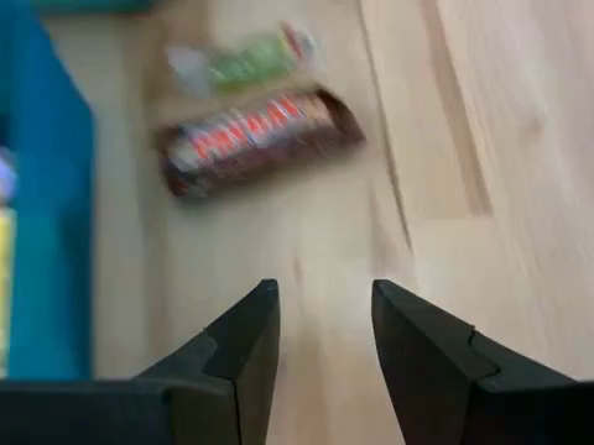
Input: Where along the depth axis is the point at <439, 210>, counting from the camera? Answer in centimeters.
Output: The point at <439, 210> sits about 20.0 centimeters away.
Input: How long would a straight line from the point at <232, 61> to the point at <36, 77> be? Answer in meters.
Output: Roughly 0.101 meters.
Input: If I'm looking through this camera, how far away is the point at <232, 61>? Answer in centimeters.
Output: It's 22.4 centimeters away.
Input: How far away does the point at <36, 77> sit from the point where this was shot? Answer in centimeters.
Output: Around 15.5 centimeters.
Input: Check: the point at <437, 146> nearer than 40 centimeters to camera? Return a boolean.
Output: True
